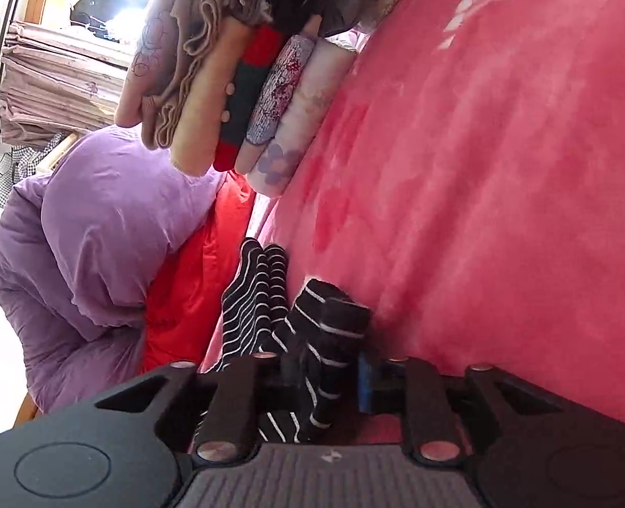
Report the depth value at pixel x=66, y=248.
61.0 cm.
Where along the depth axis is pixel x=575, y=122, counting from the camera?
8.5 cm.
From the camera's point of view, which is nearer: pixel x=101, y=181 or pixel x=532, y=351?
Pixel x=532, y=351.
